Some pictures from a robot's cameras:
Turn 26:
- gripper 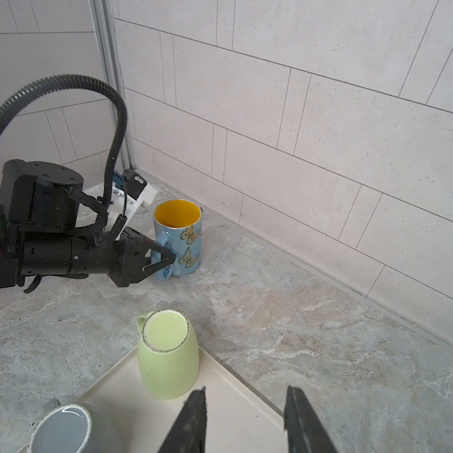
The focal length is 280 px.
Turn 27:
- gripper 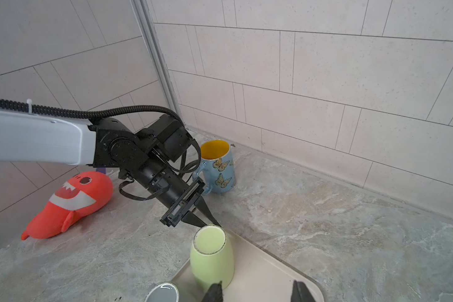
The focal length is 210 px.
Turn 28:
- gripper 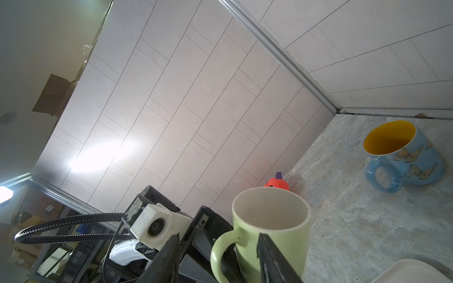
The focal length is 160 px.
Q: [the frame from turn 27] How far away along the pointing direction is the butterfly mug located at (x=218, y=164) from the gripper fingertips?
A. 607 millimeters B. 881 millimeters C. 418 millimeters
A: C
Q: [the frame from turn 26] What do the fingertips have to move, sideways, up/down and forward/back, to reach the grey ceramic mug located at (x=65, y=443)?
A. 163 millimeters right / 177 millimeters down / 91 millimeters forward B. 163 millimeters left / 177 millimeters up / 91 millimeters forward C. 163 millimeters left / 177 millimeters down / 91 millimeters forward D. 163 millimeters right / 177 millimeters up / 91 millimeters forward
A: C
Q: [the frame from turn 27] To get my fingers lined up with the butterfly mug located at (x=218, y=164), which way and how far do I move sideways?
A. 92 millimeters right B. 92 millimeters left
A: B
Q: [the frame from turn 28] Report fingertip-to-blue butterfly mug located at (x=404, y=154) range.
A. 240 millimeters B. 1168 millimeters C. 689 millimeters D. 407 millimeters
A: D
